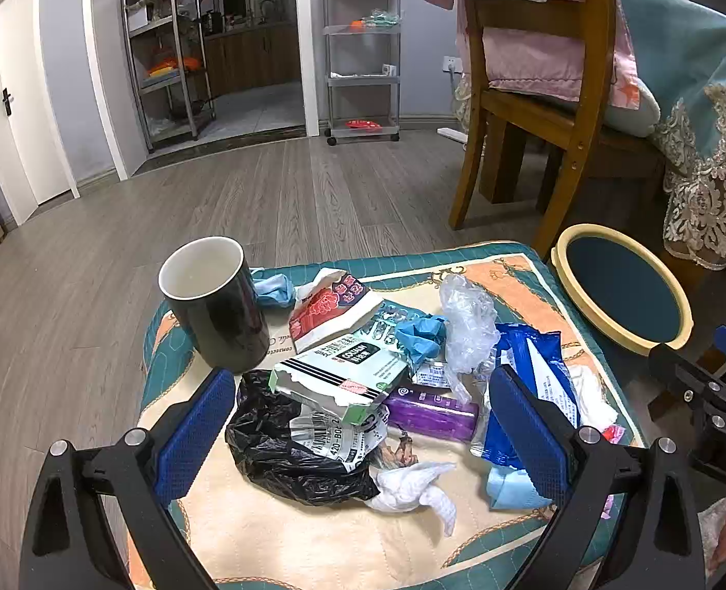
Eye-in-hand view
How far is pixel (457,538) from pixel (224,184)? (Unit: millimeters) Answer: 1295 millimeters
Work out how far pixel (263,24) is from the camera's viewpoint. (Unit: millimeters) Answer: 2182 millimeters
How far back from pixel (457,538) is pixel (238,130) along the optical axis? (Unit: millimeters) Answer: 1518 millimeters
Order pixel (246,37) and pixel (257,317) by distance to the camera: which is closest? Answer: pixel (257,317)
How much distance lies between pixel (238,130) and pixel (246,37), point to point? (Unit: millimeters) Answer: 1615 millimeters
